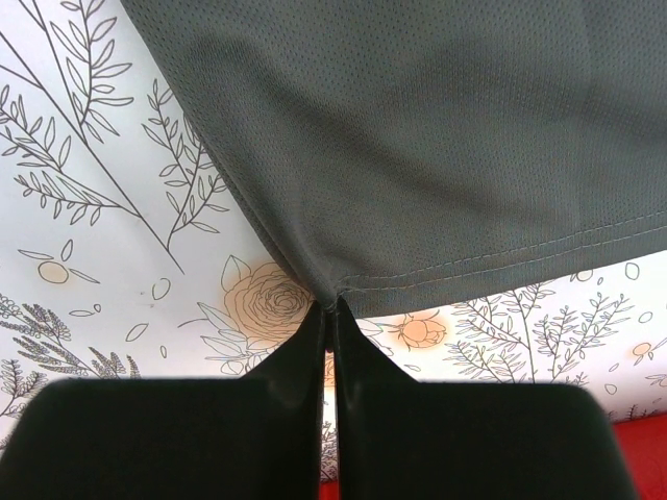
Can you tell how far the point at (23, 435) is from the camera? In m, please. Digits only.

0.031

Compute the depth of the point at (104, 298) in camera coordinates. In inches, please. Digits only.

5.5

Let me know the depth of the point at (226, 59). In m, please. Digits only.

0.099

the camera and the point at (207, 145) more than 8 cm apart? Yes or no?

yes

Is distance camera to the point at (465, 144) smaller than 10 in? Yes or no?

yes

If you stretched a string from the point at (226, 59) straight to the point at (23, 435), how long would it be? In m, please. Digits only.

0.091

